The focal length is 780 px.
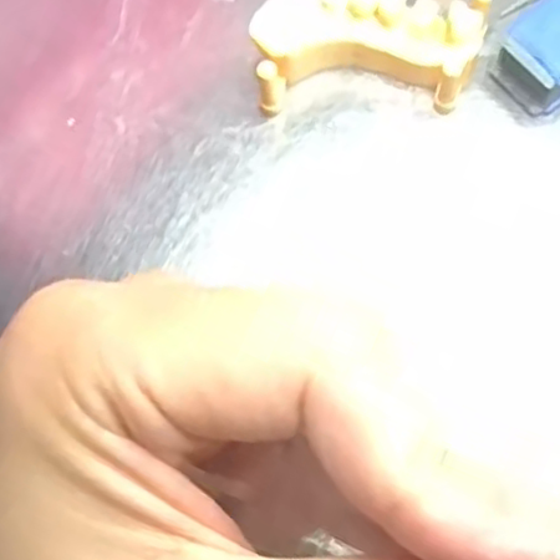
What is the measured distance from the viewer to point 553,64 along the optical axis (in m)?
0.203

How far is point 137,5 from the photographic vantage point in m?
0.237

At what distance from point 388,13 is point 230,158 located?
0.057 m

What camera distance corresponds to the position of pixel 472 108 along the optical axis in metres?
0.217

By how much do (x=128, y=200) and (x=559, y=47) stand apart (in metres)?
0.120

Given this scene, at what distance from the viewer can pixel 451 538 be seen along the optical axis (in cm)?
9.5

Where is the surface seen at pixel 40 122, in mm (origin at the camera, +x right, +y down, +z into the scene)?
(-64, -42, 223)

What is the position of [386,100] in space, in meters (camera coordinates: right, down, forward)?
(0.030, -0.050, 0.220)

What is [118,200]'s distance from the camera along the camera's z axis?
0.701 ft

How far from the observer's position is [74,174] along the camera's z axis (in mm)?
217

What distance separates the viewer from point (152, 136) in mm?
219

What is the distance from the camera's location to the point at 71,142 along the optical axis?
0.221 m

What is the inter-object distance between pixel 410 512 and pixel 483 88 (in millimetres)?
154

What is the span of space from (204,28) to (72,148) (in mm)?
52

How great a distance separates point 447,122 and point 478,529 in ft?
0.476

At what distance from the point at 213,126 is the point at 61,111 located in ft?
0.135

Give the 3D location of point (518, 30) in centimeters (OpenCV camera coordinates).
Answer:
(6.3, -6.6, 20.7)

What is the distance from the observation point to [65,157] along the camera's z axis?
21.9 cm
